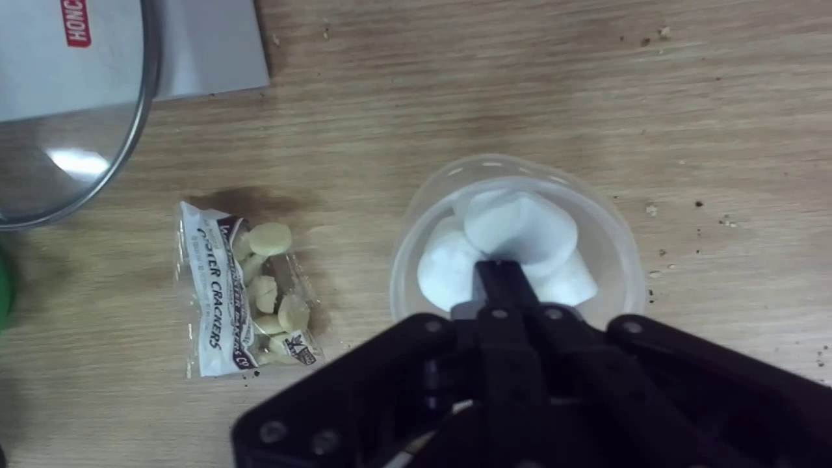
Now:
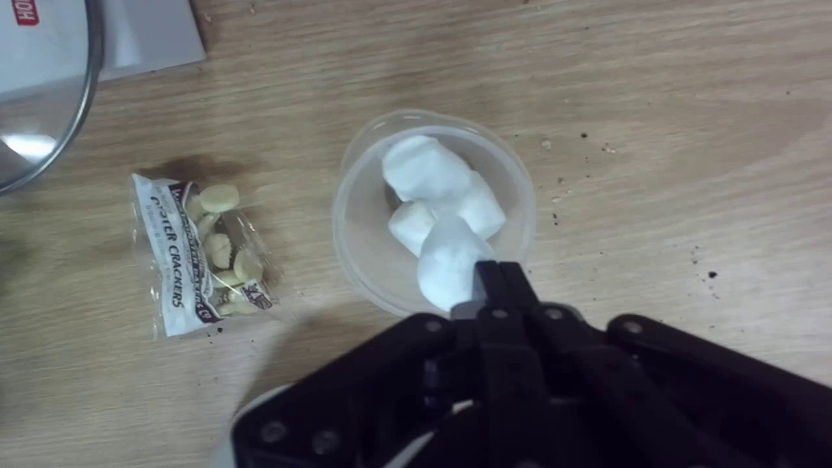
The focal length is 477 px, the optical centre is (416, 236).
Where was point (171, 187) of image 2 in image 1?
[220, 222]
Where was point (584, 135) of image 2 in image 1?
[698, 203]
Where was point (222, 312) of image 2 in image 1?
[261, 362]
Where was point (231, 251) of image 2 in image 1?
[276, 296]
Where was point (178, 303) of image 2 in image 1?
[215, 344]
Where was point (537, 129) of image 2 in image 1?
[641, 192]
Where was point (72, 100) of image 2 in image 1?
[125, 119]
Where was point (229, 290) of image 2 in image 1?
[270, 339]
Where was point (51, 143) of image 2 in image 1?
[102, 164]
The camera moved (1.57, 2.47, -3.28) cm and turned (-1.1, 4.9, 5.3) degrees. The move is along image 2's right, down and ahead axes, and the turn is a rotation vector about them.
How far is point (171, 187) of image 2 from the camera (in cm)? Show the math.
Same point in image 1: (220, 222)
Lens distortion: small
Corrected for the turn = (220, 222) rotated by (1.1, -4.9, -5.3) degrees = (170, 233)
Shift in y = 233 - 187 = 46 px
Pixels from centre = 233 - 236 = -3 px
Depth = (focal length × move down - pixels from centre × move ahead) / shift = (477 × 2.47 - (-3) × (-3.28)) / 46 = (1178.19 - 9.84) / 46 = 1168.35 / 46 = 25.4 cm
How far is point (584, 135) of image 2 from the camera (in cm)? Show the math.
Same point in image 1: (698, 203)
Lens distortion: small
Corrected for the turn = (698, 203) rotated by (1.1, -4.9, -5.3) degrees = (642, 172)
Shift in x = 642 - 584 = 58 px
Pixels from centre = 642 - 416 = 226 px
Depth = (focal length × move right - pixels from centre × move ahead) / shift = (477 × 1.57 - 226 × (-3.28)) / 58 = (748.89 - (-741.28)) / 58 = 1490.17 / 58 = 25.7 cm
